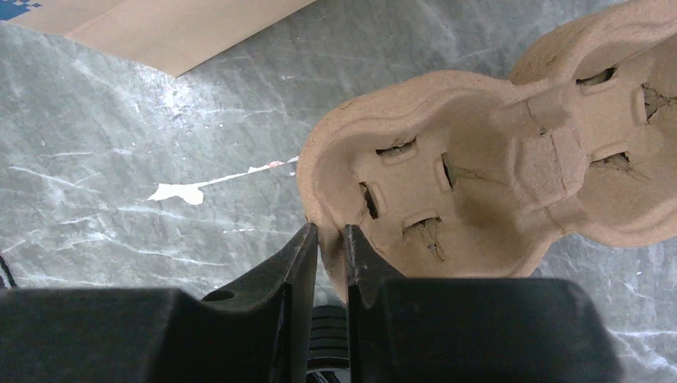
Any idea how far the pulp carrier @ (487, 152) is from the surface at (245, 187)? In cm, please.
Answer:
14.4 cm
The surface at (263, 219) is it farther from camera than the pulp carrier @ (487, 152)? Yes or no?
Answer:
Yes
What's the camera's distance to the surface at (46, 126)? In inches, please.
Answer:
8.1 in
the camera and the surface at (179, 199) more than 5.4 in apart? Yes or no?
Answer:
Yes
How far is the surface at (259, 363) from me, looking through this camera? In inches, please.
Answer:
2.3 in
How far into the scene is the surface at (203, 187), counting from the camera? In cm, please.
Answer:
21.9 cm
